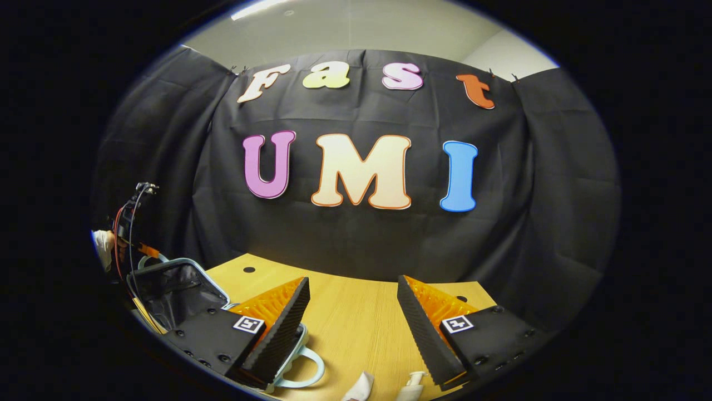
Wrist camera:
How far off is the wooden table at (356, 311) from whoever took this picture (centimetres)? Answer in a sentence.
The depth of the wooden table at (356, 311) is 46.0 centimetres.
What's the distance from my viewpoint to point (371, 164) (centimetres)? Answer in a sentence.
Relative to the camera, point (371, 164) sits at a depth of 64.1 centimetres.
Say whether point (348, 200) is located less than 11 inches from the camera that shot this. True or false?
False.
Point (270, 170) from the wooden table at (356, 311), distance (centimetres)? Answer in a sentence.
Measured point to point, point (270, 170) and the wooden table at (356, 311) are 68.6 centimetres apart.
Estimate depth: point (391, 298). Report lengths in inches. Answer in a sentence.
The distance from the camera to point (391, 298) is 21.2 inches.
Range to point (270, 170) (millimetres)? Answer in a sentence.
In camera coordinates, point (270, 170) has a depth of 676 millimetres.
